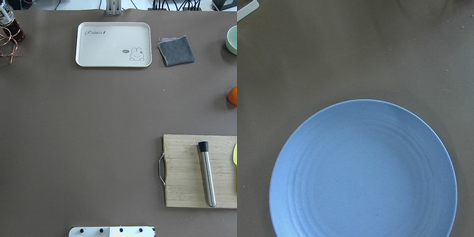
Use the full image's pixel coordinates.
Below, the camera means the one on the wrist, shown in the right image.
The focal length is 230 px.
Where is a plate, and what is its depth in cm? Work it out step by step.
Pixel: (363, 172)
Endpoints: (273, 168), (453, 168)
Span in pixels = 453 − 273 = 180 px
True span ≈ 22.3 cm
Depth = focal length × true span ÷ span in pixels = 230 × 22.3 ÷ 180 = 28.5 cm
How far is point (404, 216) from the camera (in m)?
0.297
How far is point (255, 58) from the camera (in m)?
0.326
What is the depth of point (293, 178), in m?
0.291
